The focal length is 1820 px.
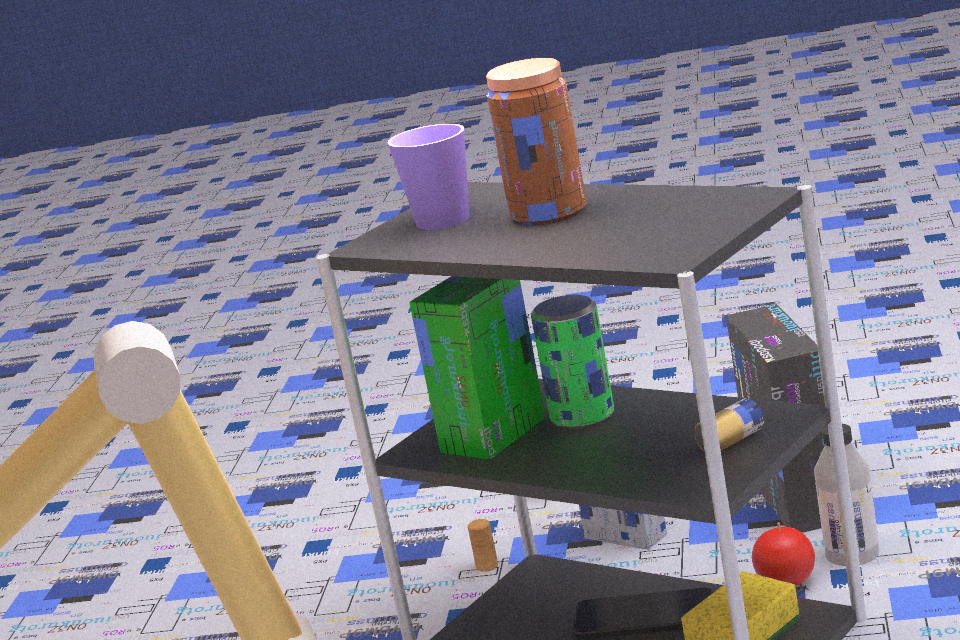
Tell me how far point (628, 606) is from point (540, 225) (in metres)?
0.439

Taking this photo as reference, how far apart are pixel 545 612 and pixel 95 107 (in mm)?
3035

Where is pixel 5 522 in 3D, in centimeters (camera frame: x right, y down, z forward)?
(-43.8, 18.7, 167.9)

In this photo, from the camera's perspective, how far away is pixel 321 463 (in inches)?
96.99

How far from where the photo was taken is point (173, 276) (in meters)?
3.425

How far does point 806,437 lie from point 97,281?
2.060 metres

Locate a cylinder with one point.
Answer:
(482, 545)

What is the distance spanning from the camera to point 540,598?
1.973 m

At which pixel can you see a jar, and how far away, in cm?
[535, 141], 169.2 cm

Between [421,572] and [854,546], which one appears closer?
[854,546]

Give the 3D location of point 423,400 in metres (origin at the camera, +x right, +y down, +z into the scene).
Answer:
(-0.081, 0.115, 2.609)

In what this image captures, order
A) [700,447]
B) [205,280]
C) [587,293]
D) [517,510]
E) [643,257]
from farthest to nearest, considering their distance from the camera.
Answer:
[205,280], [587,293], [517,510], [700,447], [643,257]

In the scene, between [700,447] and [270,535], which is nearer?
[700,447]

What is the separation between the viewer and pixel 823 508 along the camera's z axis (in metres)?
1.935

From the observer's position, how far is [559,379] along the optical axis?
5.913ft

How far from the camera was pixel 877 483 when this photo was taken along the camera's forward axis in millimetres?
2109

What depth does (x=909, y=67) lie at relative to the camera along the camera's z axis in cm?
387.5

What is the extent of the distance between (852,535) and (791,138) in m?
1.835

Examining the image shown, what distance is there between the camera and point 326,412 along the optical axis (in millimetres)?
2635
